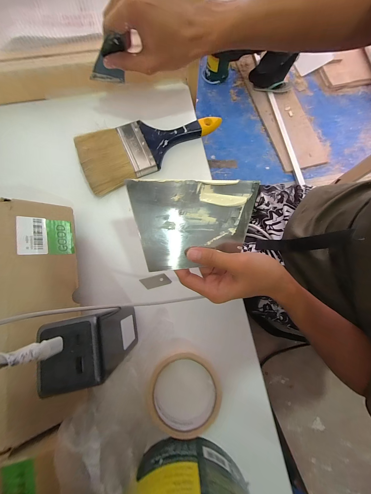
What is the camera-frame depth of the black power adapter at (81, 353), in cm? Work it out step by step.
Opposite edges: (37, 363), (137, 341)
Physical size across the view ≈ 11.0 cm
Apparent size = √((137 - 37)² + (363 - 341)²) = 102 px
Focal length ≈ 190 px
Depth = focal length · physical size / apparent size = 190 · 11.0 / 102 = 20.5 cm
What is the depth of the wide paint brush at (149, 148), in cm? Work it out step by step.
Opposite edges: (78, 158), (221, 121)
Physical size across the view ≈ 25.7 cm
Apparent size = √((221 - 78)² + (158 - 121)²) = 148 px
Depth = focal length · physical size / apparent size = 190 · 25.7 / 148 = 33.0 cm
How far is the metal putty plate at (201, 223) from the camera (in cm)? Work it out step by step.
Opposite edges: (126, 188), (259, 188)
Physical size across the view ≈ 14.8 cm
Apparent size = 259 - 126 = 133 px
Depth = focal length · physical size / apparent size = 190 · 14.8 / 133 = 21.1 cm
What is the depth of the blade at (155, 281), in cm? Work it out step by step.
Opposite edges: (142, 285), (169, 277)
Physical size across the view ≈ 4.2 cm
Apparent size = √((169 - 142)² + (285 - 277)²) = 28 px
Depth = focal length · physical size / apparent size = 190 · 4.2 / 28 = 28.5 cm
